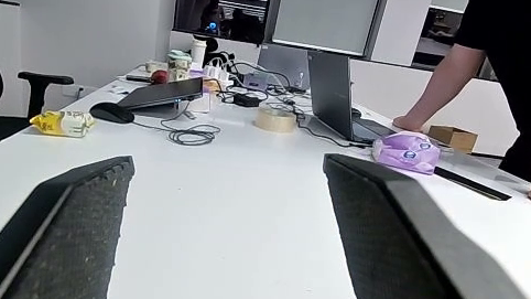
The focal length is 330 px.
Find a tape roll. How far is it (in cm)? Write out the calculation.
Position in the image: (271, 119)
Opposite edges: (258, 116), (296, 125)
Apparent span = sqrt((296 - 258)^2 + (125 - 116)^2) = 39 px
True span: about 10.7 cm
Depth = focal length * true span / apparent span = 330 * 10.7 / 39 = 90.5 cm
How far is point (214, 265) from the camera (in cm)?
34.3
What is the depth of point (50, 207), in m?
0.07
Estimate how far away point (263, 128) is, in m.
0.92
